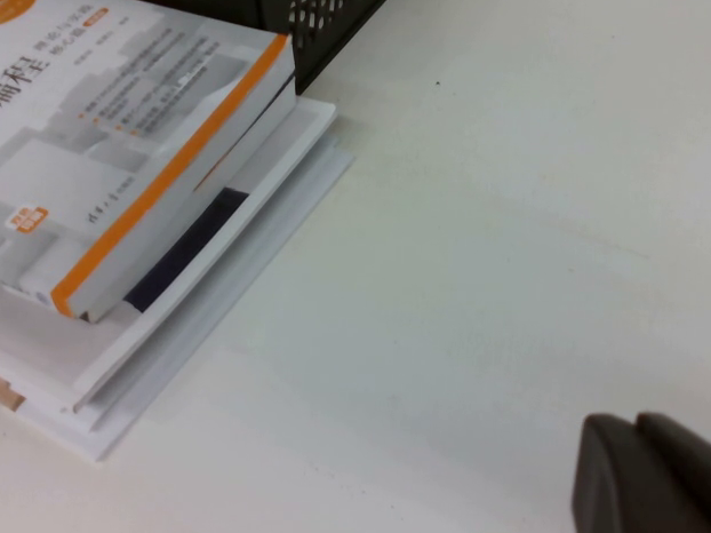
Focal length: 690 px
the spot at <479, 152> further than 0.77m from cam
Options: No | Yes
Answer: No
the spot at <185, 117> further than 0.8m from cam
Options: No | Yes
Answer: No
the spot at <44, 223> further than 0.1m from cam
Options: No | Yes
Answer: Yes
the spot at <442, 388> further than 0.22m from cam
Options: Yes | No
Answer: Yes
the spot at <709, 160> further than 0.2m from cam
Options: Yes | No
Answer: Yes
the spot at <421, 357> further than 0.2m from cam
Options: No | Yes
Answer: Yes
